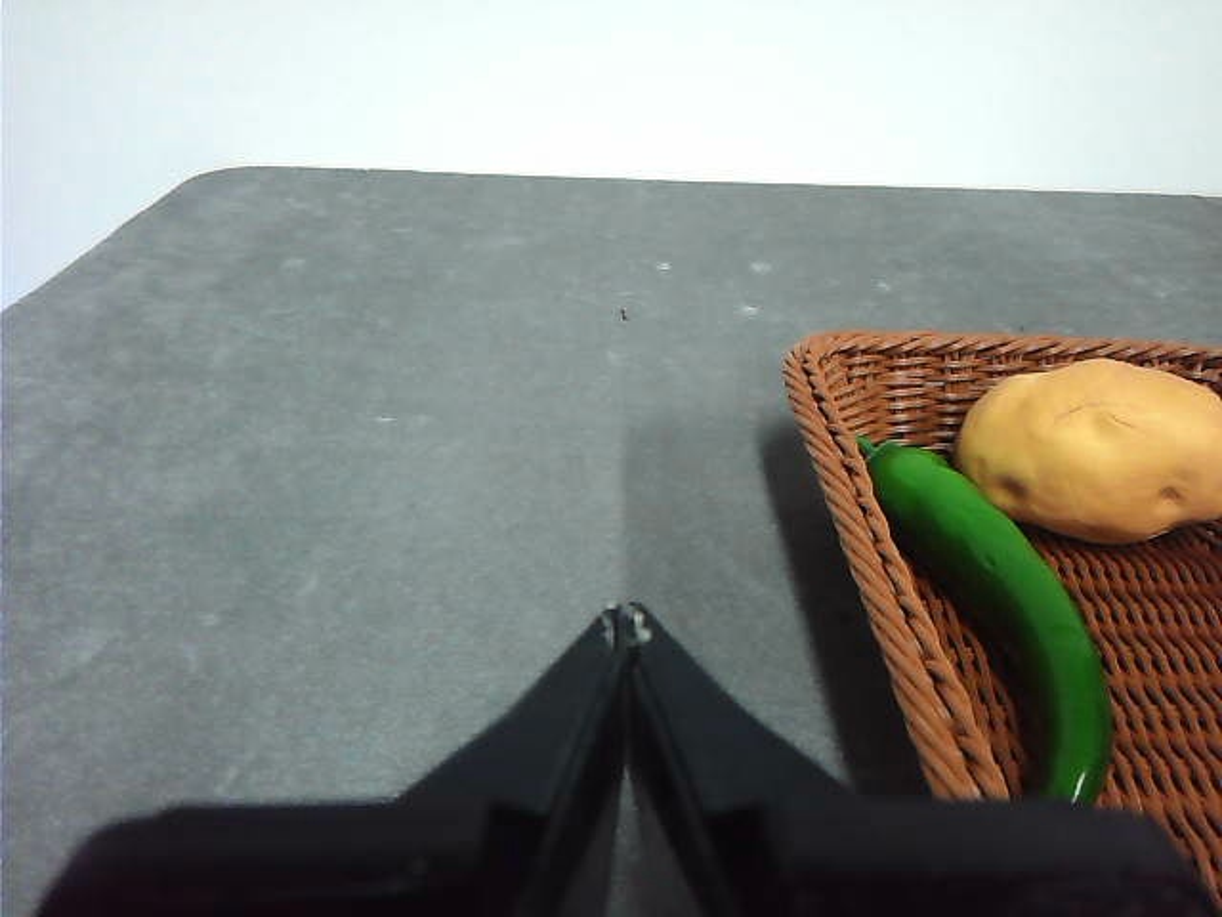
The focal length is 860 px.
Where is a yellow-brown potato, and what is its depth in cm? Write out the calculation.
Location: (1096, 449)
Opposite edges: (1088, 362), (1088, 539)
Size in the image = 539 - 362 = 177 px
Real size: about 6.4 cm
Depth = focal length * real size / size in the image = 860 * 6.4 / 177 = 31.1 cm
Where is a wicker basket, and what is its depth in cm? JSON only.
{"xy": [905, 386], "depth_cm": 36.1}
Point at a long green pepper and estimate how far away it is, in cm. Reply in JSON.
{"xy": [978, 554], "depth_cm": 27.9}
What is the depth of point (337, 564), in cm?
31.9
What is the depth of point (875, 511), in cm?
25.9
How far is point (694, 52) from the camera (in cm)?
70.5
